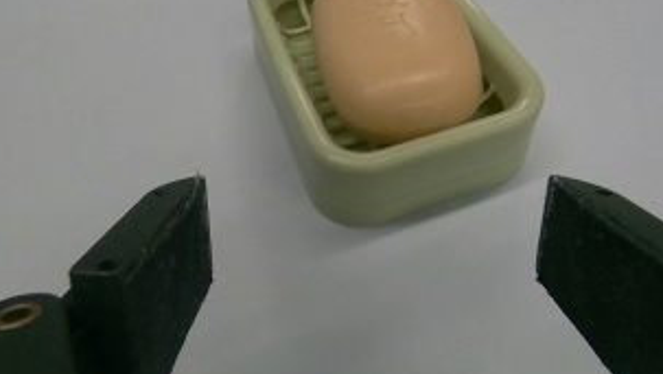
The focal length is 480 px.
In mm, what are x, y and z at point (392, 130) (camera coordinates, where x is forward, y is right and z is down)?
(162, 21, -19)

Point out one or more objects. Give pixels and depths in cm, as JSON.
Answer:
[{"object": "soap", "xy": [397, 38], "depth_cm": 16.6}, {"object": "dish", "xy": [408, 180], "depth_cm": 15.8}]

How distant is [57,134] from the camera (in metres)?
0.209

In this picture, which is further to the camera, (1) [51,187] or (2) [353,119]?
(1) [51,187]

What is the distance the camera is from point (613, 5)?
9.15 inches

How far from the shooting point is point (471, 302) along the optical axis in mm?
155

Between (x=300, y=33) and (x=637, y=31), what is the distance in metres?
0.157

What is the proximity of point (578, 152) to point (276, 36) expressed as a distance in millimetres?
126

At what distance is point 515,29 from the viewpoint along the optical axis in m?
0.227

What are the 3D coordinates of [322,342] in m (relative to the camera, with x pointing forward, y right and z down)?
(0.151, -0.003, 0.049)

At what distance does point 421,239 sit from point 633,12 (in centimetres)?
16.5

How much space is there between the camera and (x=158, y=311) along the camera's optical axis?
2.98 inches

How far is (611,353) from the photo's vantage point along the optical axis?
0.269 feet

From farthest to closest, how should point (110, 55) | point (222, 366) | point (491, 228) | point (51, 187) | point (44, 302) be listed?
point (110, 55) → point (51, 187) → point (491, 228) → point (222, 366) → point (44, 302)

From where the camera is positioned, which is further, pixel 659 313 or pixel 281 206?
pixel 281 206

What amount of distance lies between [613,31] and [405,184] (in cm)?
14.4

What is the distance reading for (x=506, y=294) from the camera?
156 mm

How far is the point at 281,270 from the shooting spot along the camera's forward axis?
166 millimetres
